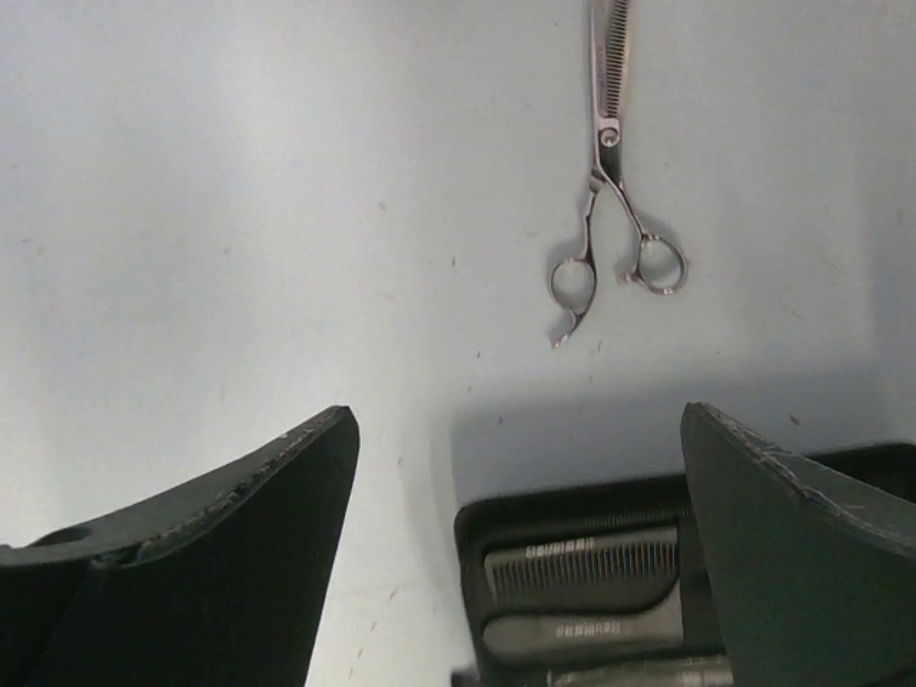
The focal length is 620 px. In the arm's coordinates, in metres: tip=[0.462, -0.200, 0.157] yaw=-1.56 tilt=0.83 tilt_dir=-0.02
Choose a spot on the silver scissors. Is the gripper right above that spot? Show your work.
Silver scissors: pixel (610, 39)
Where the gripper would land: (513, 371)
Error right in the picture ≈ 0.047 m
Error up in the picture ≈ 0.154 m
Picture right, in the arm's axes = (cos(yaw), sin(yaw)) = (cos(-1.56), sin(-1.56)) = (0.011, -1.000)
Picture up, in the arm's axes = (-sin(yaw), cos(yaw)) = (1.000, 0.011)
Move = error right × picture right + error up × picture up = 0.047 × (0.011, -1.000) + 0.154 × (1.000, 0.011) = (0.155, -0.045) m
Target = tip + move = (0.462, -0.200) + (0.155, -0.045) = (0.617, -0.245) m
Length of the move = √(0.155² + (-0.045)²) = 0.161 m
Lined up (within 0.02 m)? 0.161 ≥ 0.02, so no
